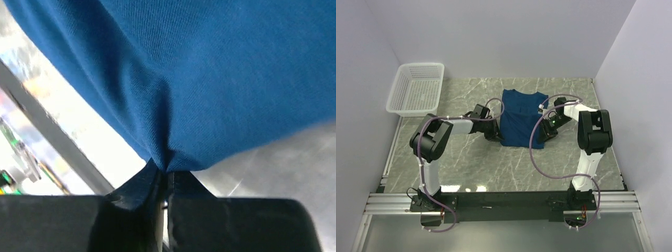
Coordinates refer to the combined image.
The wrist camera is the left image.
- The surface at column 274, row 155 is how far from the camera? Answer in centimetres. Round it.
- I'd say 11 cm.
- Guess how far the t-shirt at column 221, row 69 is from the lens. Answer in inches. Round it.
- Maybe 4 in.
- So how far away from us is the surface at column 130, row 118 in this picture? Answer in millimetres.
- 151 mm, roughly.
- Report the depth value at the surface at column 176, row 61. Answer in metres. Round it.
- I'd estimate 0.11 m.
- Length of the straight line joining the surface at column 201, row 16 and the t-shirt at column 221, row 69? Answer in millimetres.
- It comes to 22 mm.
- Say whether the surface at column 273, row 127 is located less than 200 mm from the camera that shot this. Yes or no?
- Yes
